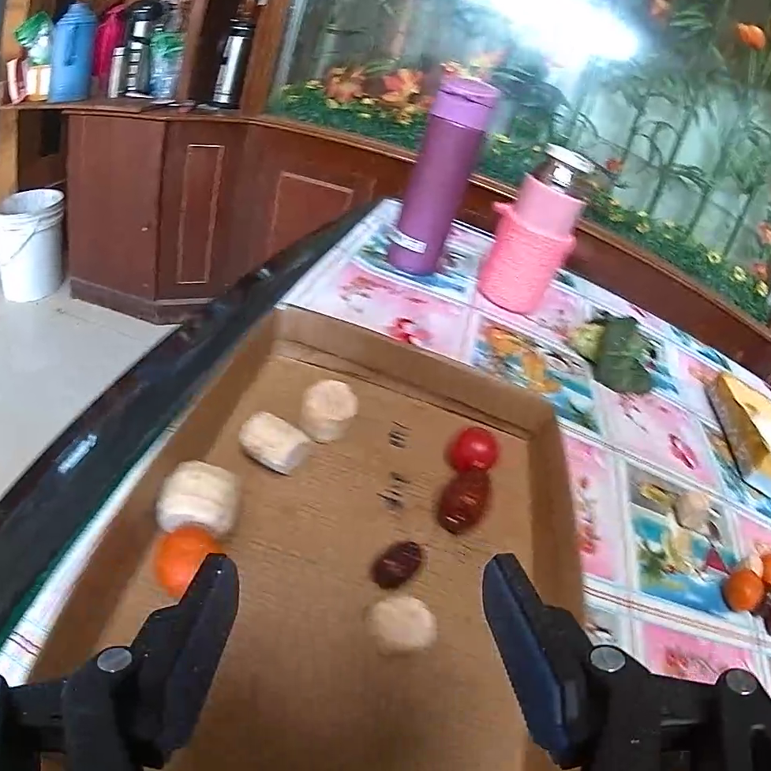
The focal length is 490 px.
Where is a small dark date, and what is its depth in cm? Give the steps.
Location: (398, 564)
Opposite edges: (372, 582), (423, 546)
Span in pixels = √((423 - 372)² + (582 - 546)²) = 62 px
Actual span ≈ 3.0 cm
Distance = focal length · actual span / span in pixels = 490 · 3.0 / 62 = 23.7 cm
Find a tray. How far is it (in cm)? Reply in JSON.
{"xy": [548, 503], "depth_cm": 27.4}
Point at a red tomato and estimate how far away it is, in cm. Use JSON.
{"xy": [473, 448], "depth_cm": 28.2}
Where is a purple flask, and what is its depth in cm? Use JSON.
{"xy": [446, 174], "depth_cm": 43.3}
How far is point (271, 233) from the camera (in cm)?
141.1
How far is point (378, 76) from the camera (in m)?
1.09
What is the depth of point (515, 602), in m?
0.09
